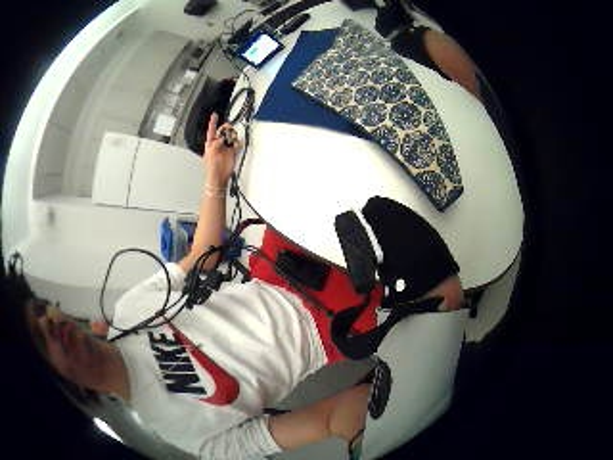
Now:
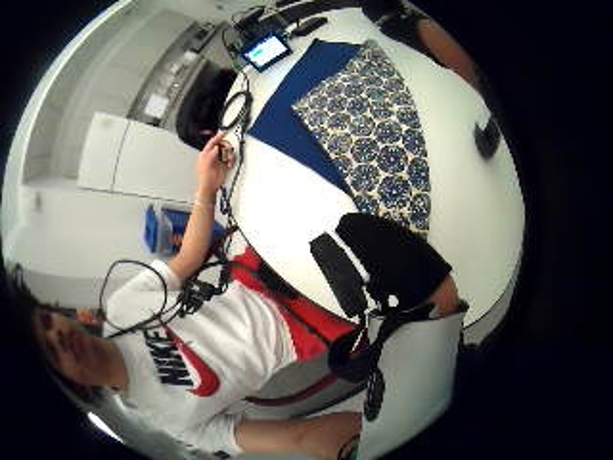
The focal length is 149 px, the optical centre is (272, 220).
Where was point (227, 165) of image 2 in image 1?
[233, 150]
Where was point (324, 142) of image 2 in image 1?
[327, 100]
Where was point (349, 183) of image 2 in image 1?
[360, 122]
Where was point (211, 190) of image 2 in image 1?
[220, 178]
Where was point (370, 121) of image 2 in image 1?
[361, 69]
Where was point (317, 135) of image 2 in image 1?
[319, 97]
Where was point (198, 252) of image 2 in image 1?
[210, 242]
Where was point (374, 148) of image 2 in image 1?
[371, 86]
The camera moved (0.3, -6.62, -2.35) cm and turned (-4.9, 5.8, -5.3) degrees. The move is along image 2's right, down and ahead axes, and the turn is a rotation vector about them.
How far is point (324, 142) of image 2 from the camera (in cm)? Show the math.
In image 1: (327, 100)
Lens distortion: too large to triangulate
Depth ≈ 16.1 cm
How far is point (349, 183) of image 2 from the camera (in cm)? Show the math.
In image 1: (360, 122)
Lens distortion: too large to triangulate
Depth ≈ 14.4 cm
